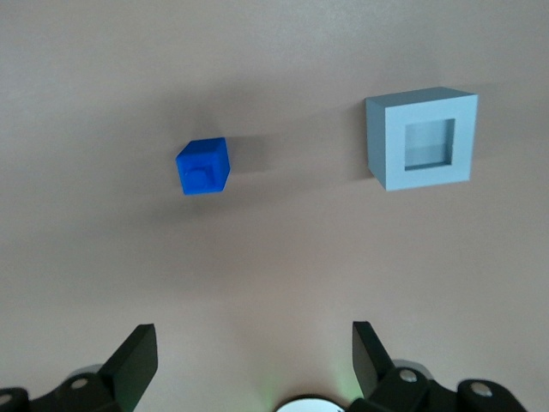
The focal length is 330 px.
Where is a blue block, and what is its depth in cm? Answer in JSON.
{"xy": [420, 132], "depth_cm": 34.1}
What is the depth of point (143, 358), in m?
0.13
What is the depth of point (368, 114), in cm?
39.1
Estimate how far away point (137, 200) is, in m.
0.45
